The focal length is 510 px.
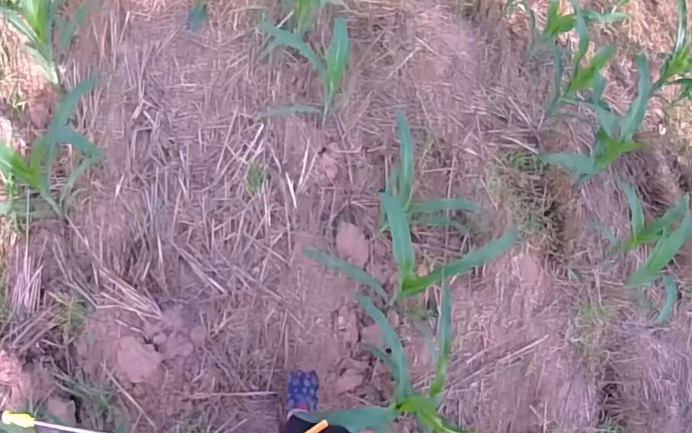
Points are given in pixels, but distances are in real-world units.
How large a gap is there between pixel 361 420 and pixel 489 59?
1235mm

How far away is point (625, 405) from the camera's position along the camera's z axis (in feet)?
3.92

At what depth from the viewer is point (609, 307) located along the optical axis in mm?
1357

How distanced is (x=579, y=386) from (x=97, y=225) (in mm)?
1326

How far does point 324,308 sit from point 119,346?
1.668 ft

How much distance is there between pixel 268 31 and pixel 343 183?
505 mm

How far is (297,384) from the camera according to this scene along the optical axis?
3.716 ft

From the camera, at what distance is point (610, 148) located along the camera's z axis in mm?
1329

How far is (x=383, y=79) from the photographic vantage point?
1.45m

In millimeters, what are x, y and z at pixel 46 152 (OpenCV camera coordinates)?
(-647, -172, 986)

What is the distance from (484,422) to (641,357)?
2.034 feet

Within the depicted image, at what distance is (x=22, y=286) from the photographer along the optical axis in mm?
1022

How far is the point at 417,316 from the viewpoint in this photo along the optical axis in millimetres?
1298

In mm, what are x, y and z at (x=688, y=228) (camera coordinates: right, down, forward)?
(1006, -26, 1262)

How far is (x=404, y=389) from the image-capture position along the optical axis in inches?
41.32

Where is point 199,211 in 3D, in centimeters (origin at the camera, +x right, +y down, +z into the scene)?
(-36.6, -1.8, 125.4)

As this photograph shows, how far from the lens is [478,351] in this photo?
4.202ft

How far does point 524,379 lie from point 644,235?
53.3 cm
